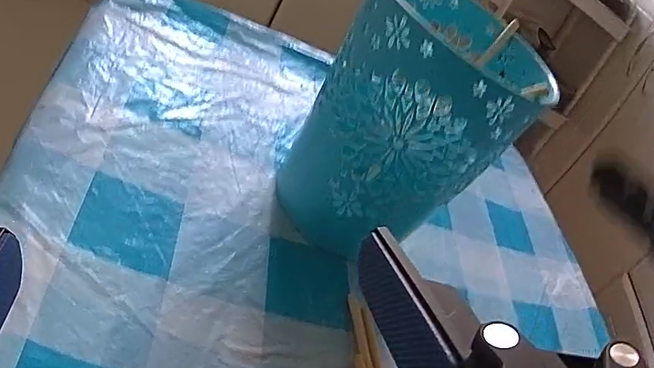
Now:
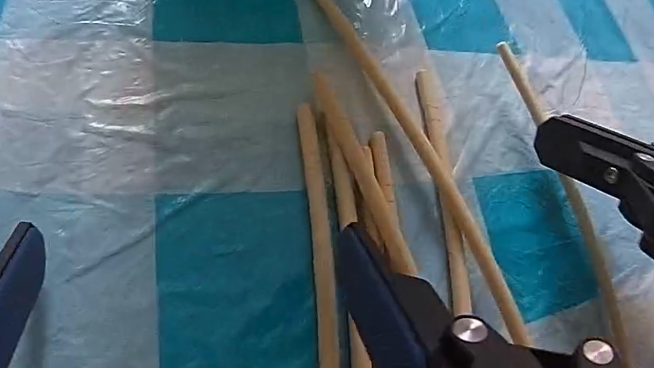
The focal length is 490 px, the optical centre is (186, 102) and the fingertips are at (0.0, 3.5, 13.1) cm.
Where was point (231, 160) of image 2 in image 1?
out of view
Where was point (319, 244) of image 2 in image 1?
out of view
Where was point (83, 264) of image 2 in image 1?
out of view
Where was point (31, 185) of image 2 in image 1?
out of view
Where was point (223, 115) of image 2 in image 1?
out of view
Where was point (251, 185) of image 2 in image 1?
out of view
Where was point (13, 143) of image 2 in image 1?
[174, 358]
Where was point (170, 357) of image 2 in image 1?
out of view
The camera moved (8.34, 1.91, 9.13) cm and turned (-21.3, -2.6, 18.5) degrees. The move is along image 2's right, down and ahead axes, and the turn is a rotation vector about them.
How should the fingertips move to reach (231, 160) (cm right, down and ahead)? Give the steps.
In image 1: out of view, so can't triangulate
Depth ~ 14.6 cm
Right of the camera = (x - centre x) * depth / focal length = (231 - 186) * 14.6 / 490 = 1.3 cm
Down from the camera = (y - centre y) * depth / focal length = (160 - 102) * 14.6 / 490 = 1.7 cm
From the fingertips = (right, down, depth) - fingertips = (1.3, 1.7, 14.6) - (0.0, 3.5, 13.1) = (1.3, -1.8, 1.5) cm
Is that point where the fingertips would close? no
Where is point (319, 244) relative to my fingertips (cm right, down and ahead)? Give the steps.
In image 1: out of view, so can't triangulate
Depth ~ 13.1 cm
Right of the camera ~ 3.8 cm
Down from the camera ~ 4.0 cm
From the fingertips = (right, down, depth) - fingertips = (3.8, 4.0, 13.1) - (0.0, 3.5, 13.1) = (3.8, 0.5, 0.0) cm
Is that point where the fingertips would close? maybe
